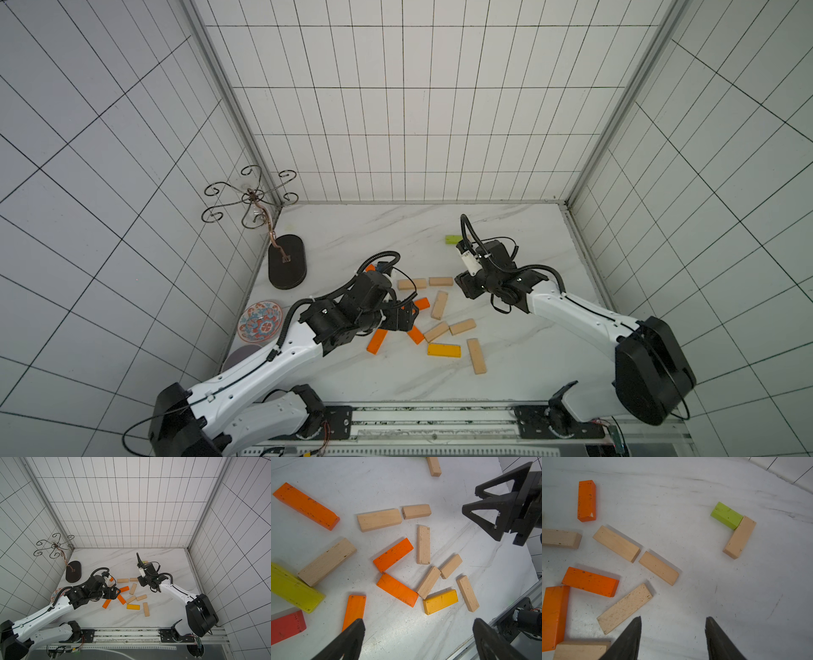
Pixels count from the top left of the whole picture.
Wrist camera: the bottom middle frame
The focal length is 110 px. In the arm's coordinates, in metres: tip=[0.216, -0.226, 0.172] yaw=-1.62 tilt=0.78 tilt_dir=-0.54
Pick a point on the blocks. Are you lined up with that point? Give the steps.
Blocks: pixel (378, 520)
Where the gripper would land if lowered straight down: (382, 599)
Gap right in the image ≈ -0.019 m
Gap up in the image ≈ 0.154 m
Image right, in the arm's axes = (cos(yaw), sin(yaw)) = (cos(-1.62), sin(-1.62)) = (-0.049, -0.999)
Image up, in the arm's axes = (-sin(yaw), cos(yaw)) = (0.999, -0.049)
Move = gap right × image right + gap up × image up = -0.019 × (-0.049, -0.999) + 0.154 × (0.999, -0.049) = (0.155, 0.011) m
New position = tip + move = (0.216, -0.226) + (0.155, 0.011) = (0.371, -0.215) m
Distance to move = √(0.155² + 0.011²) = 0.155 m
Lined up (within 0.02 m)? 0.155 ≥ 0.02, so no
